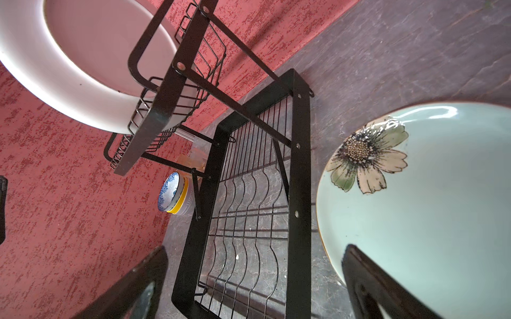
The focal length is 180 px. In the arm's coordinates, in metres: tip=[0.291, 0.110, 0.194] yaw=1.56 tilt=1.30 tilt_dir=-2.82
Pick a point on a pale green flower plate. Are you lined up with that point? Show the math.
Pale green flower plate: at (414, 198)
Spot straight below the gripper: (380, 282)
Gap right in the image: about 0.063 m
Gap up in the image: about 0.061 m
Image right, in the arm's axes = (cos(yaw), sin(yaw)) = (cos(1.56), sin(1.56)) = (0.011, 1.000)
Image up, in the arm's axes = (-sin(yaw), cos(yaw)) = (-1.000, 0.011)
Move = gap right * image right + gap up * image up = 0.063 * (0.011, 1.000) + 0.061 * (-1.000, 0.011) = (-0.060, 0.064) m
Target = tip + move = (0.291, 0.110) + (-0.060, 0.064) = (0.231, 0.174) m
Distance to move = sqrt((-0.060)^2 + 0.064^2) = 0.088 m
Lined up (within 0.02 m)? 0.088 >= 0.02, so no
